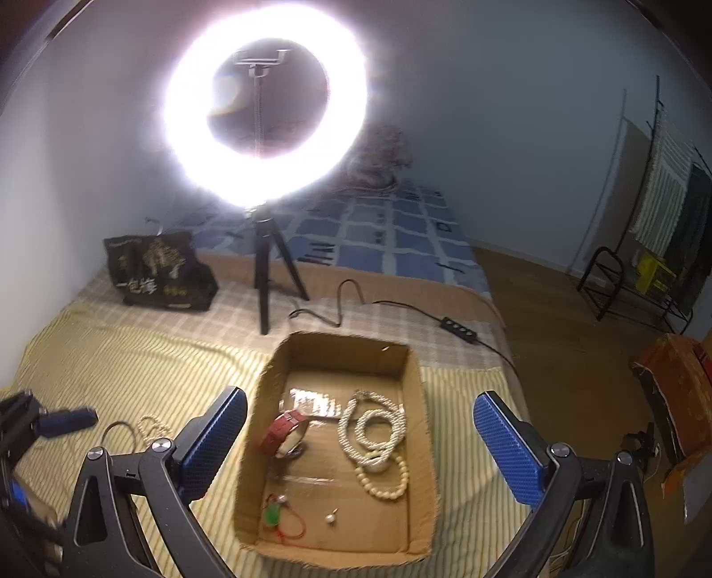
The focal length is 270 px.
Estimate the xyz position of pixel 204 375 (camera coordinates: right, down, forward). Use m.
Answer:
(-0.218, 0.094, 0.337)

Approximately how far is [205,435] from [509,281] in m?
1.58

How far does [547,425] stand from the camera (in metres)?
0.68

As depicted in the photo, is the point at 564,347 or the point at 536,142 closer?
the point at 564,347

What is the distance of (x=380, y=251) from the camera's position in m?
0.71

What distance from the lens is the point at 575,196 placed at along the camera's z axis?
126.3 cm

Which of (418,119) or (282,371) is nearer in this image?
(282,371)

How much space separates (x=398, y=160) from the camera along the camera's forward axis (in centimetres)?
94.5

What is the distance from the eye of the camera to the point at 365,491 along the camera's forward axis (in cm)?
24.6

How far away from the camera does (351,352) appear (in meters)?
0.36

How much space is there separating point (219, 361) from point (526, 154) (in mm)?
1776

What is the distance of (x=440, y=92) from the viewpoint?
108.7 cm

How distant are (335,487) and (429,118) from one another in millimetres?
1612

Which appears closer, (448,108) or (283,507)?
(283,507)

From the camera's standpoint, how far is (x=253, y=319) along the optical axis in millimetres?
443

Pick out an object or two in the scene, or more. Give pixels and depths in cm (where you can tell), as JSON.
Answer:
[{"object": "shallow brown cardboard box", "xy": [420, 415], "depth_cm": 27.9}, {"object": "red watch strap", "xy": [283, 434], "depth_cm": 23.9}, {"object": "coiled white pearl necklace", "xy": [372, 429]}, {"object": "black paper bag", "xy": [160, 271], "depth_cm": 39.2}, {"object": "yellow striped bedspread", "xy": [134, 369], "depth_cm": 31.5}, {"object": "small pearl earring", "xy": [330, 518], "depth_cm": 21.5}]

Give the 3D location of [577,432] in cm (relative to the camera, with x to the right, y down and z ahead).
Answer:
(76.1, 42.9, 64.5)

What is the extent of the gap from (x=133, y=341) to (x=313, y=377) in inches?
12.96
